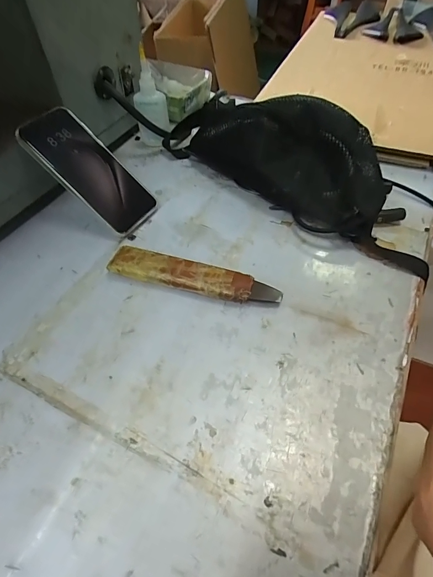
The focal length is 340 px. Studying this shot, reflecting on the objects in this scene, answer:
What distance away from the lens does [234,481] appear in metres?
0.253

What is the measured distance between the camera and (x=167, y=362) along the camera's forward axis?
1.028 ft

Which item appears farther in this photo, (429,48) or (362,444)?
(429,48)

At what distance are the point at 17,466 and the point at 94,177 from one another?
311 millimetres

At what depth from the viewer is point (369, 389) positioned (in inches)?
11.53

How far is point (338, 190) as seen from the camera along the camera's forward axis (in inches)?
15.84

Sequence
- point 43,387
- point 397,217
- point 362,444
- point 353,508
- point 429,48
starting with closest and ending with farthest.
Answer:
point 353,508
point 362,444
point 43,387
point 397,217
point 429,48

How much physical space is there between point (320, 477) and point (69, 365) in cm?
23.4

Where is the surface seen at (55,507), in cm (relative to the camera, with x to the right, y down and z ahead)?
(-11.7, 15.9, 24.5)

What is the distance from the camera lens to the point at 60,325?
341mm

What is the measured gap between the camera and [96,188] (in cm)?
40.5

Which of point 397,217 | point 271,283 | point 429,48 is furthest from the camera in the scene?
point 429,48

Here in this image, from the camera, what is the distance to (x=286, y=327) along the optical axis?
0.333 metres

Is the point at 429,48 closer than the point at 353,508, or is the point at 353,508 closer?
the point at 353,508

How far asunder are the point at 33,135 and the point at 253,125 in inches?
10.18

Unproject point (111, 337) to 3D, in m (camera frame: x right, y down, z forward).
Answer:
(-0.103, 0.049, 0.331)

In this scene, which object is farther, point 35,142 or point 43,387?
point 35,142

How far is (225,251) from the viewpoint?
39.7cm

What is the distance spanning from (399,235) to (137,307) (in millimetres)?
315

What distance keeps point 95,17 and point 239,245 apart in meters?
0.341

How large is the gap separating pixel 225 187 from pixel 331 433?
34.0 cm

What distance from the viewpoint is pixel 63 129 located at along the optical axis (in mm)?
407

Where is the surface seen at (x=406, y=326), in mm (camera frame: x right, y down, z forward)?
(184, 37, 325)
